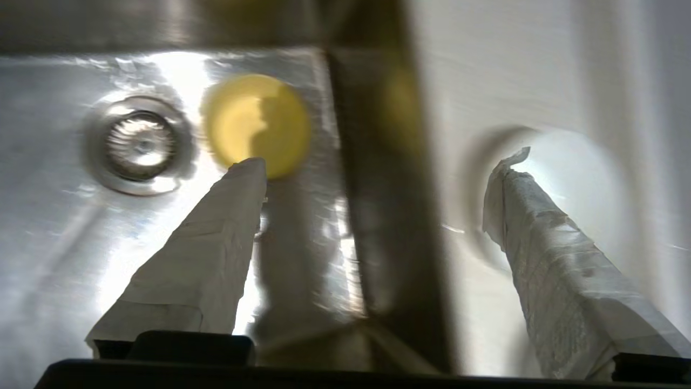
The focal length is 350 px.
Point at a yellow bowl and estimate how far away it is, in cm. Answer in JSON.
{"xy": [253, 121], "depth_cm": 44.3}
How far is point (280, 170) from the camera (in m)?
0.446
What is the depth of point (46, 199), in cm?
38.8
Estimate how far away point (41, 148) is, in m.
0.389
